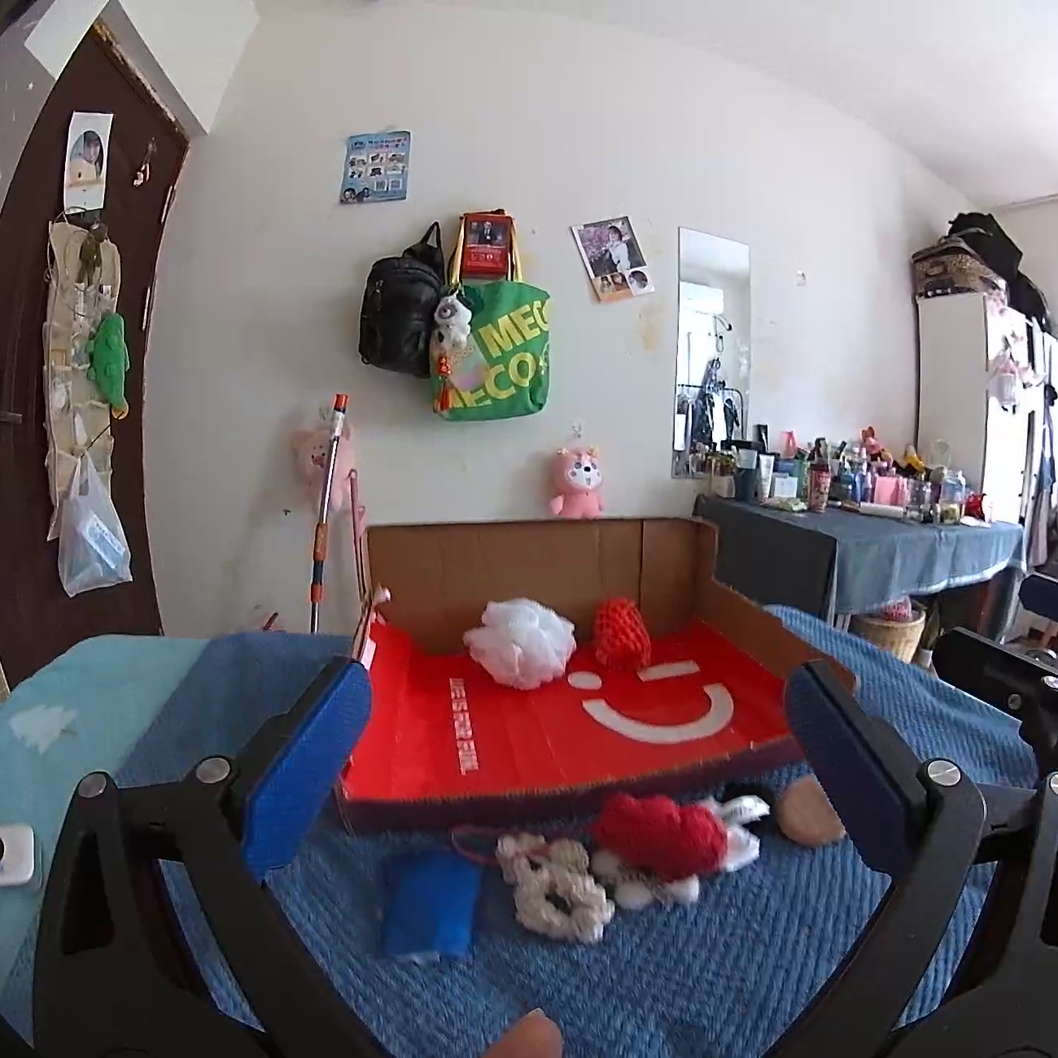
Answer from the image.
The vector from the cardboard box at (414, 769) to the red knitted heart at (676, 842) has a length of 7.1 in.
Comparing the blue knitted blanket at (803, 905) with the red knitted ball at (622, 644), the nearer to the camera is the blue knitted blanket.
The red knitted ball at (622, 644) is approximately 2.2 in in width.
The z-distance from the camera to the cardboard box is 11.7 in.
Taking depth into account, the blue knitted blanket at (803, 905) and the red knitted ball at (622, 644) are 11.7 in apart.
